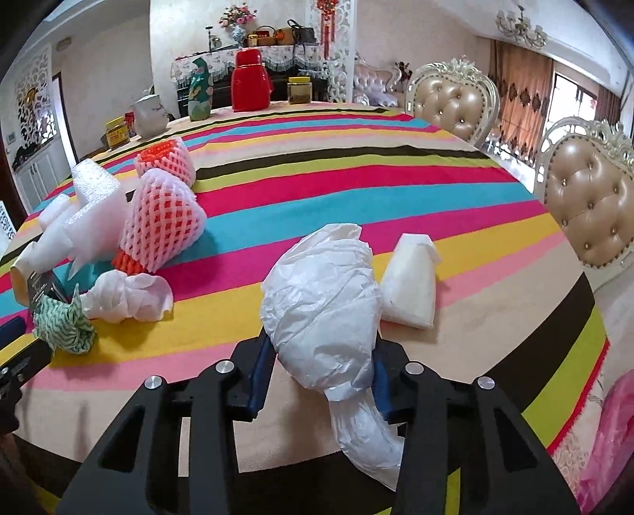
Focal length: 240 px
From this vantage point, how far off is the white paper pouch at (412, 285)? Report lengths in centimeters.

15.2 centimeters.

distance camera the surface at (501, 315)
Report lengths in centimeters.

15.7 centimeters.

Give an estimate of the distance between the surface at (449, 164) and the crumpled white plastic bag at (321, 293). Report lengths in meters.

0.430 meters.

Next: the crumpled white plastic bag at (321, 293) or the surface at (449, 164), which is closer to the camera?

The crumpled white plastic bag at (321, 293).

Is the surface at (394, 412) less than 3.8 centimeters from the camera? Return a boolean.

False

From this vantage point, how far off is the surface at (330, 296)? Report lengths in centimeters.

9.5 centimeters.

